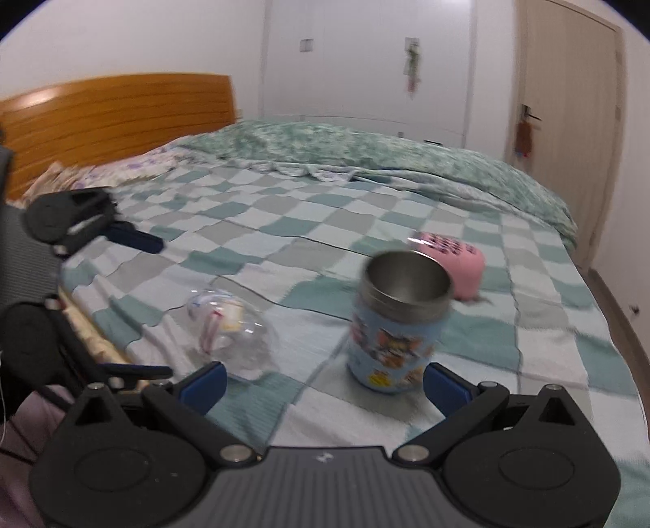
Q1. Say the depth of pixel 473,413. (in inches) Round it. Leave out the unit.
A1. 3

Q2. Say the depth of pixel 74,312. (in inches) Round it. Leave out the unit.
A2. 11

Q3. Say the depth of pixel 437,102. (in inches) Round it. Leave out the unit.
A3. 63

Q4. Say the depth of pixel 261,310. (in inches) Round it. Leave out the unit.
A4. 13

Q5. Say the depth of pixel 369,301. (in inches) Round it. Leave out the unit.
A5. 8

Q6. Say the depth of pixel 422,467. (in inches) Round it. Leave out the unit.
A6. 2

